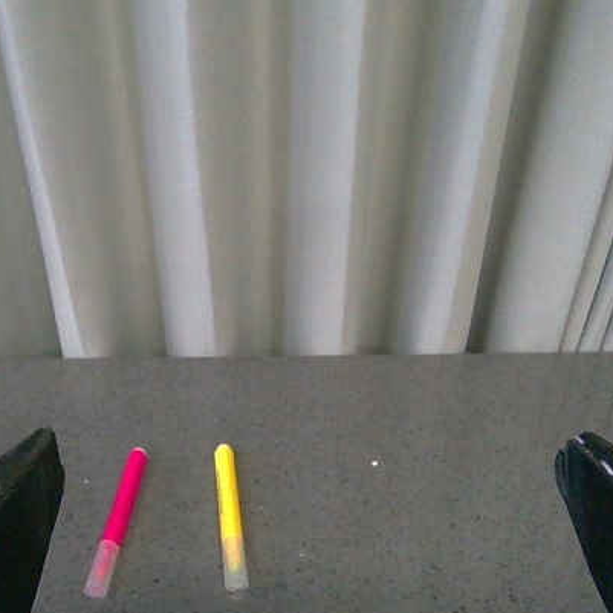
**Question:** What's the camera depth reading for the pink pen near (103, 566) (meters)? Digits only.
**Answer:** 0.416

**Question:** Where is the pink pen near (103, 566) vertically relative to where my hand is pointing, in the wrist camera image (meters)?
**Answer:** down 0.289

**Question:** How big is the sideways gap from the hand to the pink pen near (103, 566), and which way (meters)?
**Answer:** left 0.110

